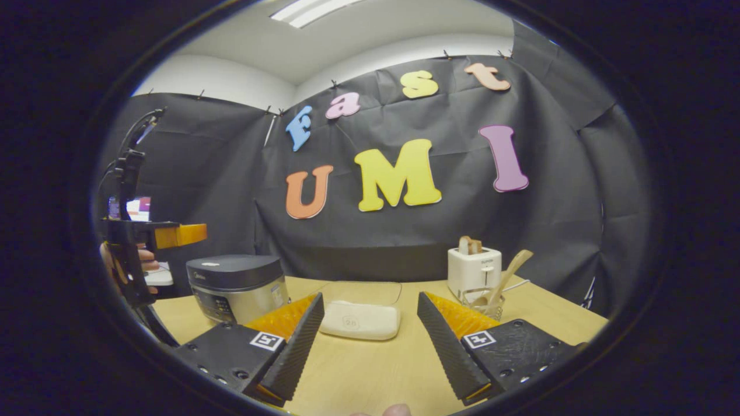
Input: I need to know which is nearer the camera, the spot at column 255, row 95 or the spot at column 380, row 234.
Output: spot at column 380, row 234
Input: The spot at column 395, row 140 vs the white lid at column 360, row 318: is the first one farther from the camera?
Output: Yes.
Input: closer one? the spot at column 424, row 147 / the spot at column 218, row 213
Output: spot at column 424, row 147
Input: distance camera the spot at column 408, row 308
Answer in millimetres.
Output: 495
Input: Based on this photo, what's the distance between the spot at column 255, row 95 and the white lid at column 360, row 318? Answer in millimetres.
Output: 2260
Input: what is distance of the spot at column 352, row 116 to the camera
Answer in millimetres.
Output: 965
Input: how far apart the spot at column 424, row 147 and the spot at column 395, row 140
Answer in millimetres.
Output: 144
